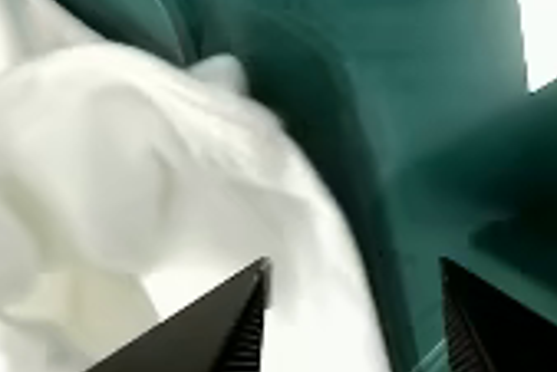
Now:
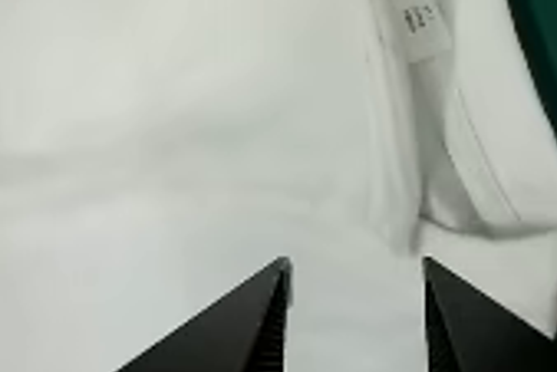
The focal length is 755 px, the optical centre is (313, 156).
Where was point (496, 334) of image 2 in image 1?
on the gripper
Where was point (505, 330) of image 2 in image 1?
on the gripper
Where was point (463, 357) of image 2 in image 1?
on the gripper
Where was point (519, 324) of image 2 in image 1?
on the gripper
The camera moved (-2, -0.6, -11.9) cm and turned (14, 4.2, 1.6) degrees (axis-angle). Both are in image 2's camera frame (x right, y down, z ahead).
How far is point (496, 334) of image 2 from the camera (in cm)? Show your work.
In image 1: it moves with the camera, so can't triangulate
Estimated depth ≈ 12.2 cm
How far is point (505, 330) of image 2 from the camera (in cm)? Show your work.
In image 1: it moves with the camera, so can't triangulate
Estimated depth ≈ 12.3 cm
